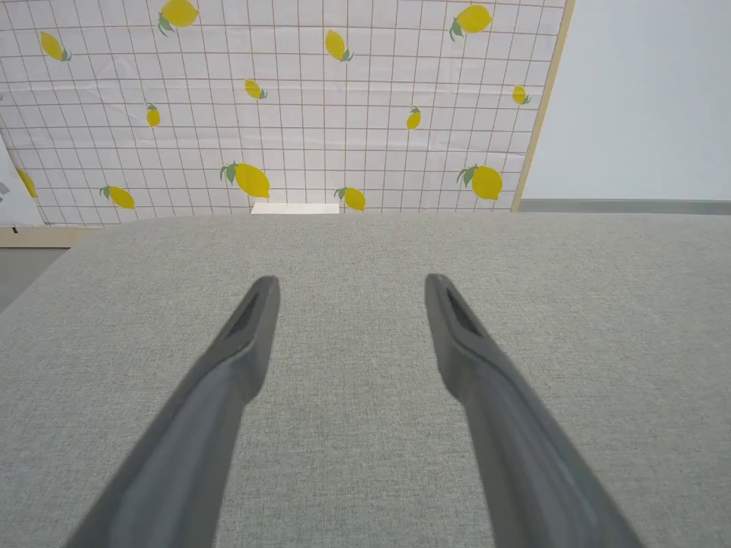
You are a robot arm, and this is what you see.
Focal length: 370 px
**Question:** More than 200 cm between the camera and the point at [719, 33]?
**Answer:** no

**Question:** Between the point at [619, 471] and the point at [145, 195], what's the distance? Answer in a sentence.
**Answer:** The distance is about 95.5 cm.

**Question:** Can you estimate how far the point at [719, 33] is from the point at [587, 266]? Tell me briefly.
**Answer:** Looks like 101.7 cm.

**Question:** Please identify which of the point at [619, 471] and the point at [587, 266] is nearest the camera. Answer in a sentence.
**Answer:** The point at [619, 471] sits closer.

